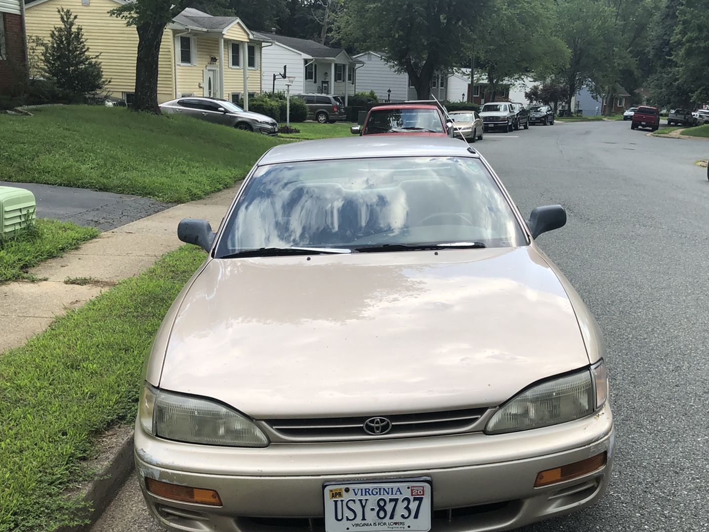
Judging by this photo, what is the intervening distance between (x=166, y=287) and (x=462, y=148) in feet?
9.93

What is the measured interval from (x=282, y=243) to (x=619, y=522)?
2.01 m

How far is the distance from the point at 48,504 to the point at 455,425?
5.73 ft

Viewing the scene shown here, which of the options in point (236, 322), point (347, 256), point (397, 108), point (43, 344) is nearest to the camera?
point (236, 322)

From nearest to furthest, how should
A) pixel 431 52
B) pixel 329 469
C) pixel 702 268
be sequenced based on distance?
pixel 329 469
pixel 702 268
pixel 431 52

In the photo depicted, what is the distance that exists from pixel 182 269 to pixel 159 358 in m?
4.51

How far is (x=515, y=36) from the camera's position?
52.8 meters

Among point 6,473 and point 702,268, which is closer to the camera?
point 6,473

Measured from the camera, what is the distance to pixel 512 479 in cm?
256

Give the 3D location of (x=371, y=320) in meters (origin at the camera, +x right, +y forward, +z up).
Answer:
(0.07, 2.99, -0.21)

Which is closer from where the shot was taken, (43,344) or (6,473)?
(6,473)

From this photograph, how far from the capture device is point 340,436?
8.45ft

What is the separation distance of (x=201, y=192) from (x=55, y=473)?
10016 mm

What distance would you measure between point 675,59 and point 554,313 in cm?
5339

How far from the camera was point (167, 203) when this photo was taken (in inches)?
473

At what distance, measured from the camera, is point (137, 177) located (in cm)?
1326

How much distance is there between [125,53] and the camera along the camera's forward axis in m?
37.9

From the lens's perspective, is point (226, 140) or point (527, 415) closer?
point (527, 415)

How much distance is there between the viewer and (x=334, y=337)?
114 inches

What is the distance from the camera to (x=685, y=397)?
4.53m

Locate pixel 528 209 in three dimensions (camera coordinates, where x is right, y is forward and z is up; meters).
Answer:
(2.65, 11.81, 0.86)

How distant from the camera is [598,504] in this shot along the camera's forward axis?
3.31 meters

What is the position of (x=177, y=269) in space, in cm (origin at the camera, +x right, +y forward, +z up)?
(-164, 736, -4)
